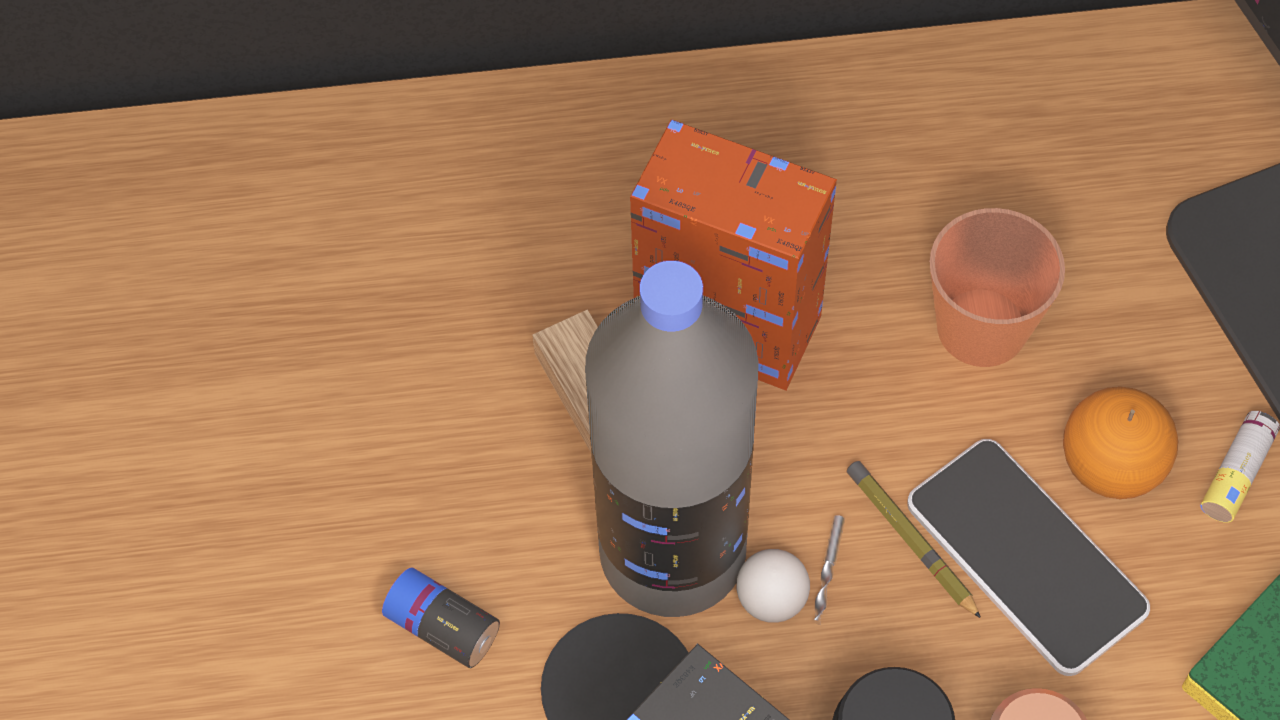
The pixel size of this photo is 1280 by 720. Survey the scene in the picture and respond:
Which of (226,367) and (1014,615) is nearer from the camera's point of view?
(1014,615)

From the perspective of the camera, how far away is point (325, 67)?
151.6 cm

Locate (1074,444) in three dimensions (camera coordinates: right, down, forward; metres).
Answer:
(0.256, 0.050, 1.323)

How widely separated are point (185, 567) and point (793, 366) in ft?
1.270

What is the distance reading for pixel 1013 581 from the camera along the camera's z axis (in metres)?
1.321

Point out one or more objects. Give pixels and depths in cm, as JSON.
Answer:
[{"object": "bottle", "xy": [672, 443], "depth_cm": 111.8}, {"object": "box", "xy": [739, 236], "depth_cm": 125.8}]

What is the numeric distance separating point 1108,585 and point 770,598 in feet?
0.666

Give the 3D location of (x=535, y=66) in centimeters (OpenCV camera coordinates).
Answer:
(-7.0, -19.7, 151.1)

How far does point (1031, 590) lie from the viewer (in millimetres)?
1318

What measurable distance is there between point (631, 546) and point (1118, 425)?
11.72 inches

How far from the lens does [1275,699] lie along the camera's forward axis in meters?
1.265

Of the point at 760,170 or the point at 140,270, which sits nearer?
the point at 760,170

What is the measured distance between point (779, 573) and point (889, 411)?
0.151 meters

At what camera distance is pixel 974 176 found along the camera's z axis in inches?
57.66

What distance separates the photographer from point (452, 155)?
1.478 meters

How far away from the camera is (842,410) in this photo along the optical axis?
138.5cm

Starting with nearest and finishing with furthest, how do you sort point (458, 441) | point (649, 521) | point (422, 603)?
point (649, 521), point (422, 603), point (458, 441)

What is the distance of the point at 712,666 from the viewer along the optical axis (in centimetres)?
112.6
